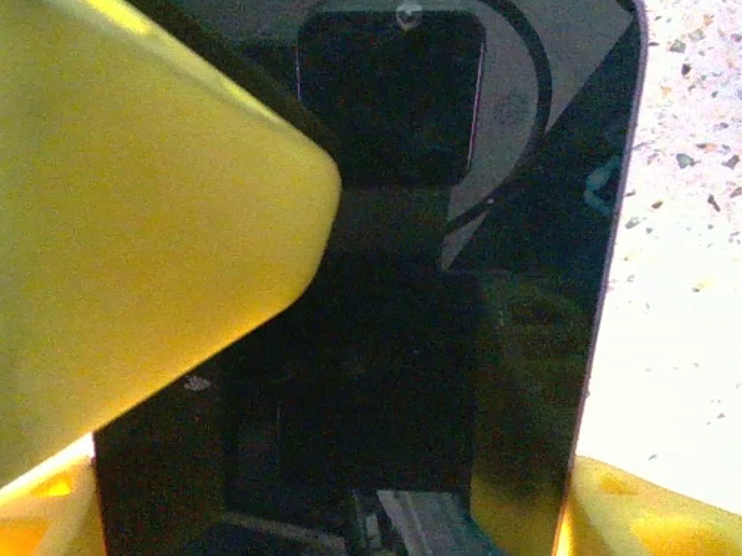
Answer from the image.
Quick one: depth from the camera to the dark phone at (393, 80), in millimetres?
About 69 millimetres.

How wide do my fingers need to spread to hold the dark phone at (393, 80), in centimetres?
Just about 2.1 centimetres.

